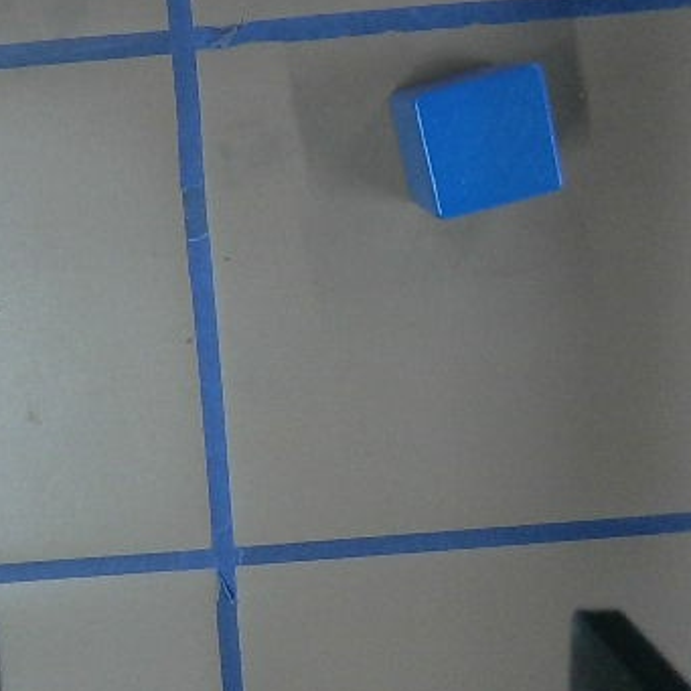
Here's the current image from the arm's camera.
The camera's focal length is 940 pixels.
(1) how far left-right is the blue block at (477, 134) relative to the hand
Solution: right by 8.8 centimeters
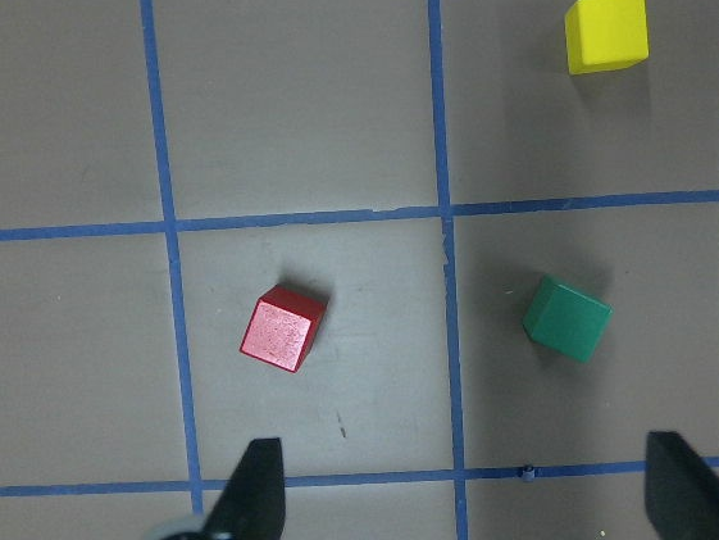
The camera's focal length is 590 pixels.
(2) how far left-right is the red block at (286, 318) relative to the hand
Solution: left by 11.6 centimeters
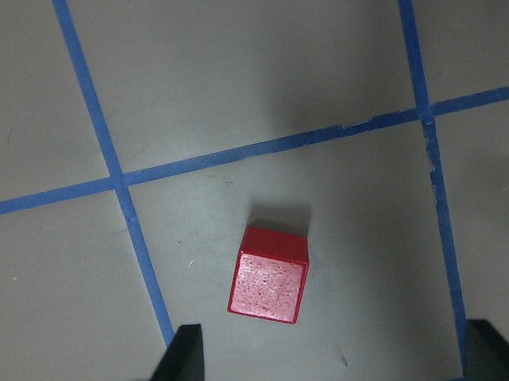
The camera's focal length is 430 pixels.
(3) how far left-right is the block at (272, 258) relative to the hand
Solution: left by 3.0 centimeters
